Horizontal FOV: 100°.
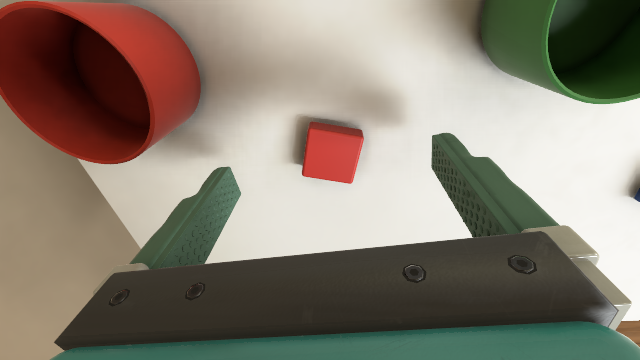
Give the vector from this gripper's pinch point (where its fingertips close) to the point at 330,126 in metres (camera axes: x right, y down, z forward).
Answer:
(0.002, -0.025, 0.013)

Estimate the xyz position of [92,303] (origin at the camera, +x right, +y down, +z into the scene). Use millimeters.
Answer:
(-57, 31, 67)

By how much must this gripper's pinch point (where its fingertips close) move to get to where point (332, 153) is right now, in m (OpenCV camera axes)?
(0.003, -0.009, 0.013)

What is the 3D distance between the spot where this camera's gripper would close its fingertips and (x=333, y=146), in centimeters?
1.6

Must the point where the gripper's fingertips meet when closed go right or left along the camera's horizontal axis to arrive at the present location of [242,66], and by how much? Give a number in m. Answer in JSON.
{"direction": "left", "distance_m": 0.049}

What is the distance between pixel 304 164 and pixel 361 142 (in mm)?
38

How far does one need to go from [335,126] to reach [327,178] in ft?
0.109

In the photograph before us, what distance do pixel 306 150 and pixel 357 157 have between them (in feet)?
0.103

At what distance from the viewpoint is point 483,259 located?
0.185 ft

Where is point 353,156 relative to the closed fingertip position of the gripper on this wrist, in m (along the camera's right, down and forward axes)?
(0.016, -0.007, 0.013)

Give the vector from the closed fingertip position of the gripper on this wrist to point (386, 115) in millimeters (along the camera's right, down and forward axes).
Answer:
(36, -32, 12)

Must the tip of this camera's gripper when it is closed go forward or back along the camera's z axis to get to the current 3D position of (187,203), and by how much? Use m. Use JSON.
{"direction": "back", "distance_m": 0.026}

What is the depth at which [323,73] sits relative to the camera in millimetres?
154

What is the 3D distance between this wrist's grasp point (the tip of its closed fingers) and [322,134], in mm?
20

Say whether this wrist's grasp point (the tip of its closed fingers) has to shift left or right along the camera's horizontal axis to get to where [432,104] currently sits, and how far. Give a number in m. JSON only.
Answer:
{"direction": "right", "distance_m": 0.062}

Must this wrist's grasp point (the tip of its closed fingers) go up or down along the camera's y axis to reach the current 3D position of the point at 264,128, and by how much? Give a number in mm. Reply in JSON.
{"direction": "up", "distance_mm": 26}

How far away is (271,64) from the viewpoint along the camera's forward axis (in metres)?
0.153

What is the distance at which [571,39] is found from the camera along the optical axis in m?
0.131

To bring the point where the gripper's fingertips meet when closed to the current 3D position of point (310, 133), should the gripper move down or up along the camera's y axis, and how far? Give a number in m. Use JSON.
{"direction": "up", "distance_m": 0.020}

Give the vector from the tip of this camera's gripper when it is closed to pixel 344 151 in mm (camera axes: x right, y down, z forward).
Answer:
(10, -10, 11)
